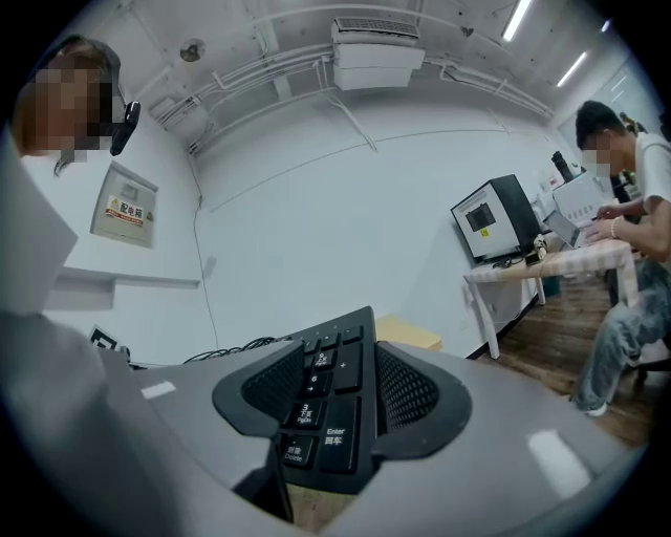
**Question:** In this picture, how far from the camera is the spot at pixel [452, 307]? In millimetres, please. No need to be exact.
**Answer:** Roughly 380 mm.

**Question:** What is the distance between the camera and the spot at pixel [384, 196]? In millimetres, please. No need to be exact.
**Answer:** Roughly 344 mm.

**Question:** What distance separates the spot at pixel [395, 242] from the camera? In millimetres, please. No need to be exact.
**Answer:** Roughly 372 mm.

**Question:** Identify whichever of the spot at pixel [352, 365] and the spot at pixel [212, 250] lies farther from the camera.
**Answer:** The spot at pixel [212, 250].

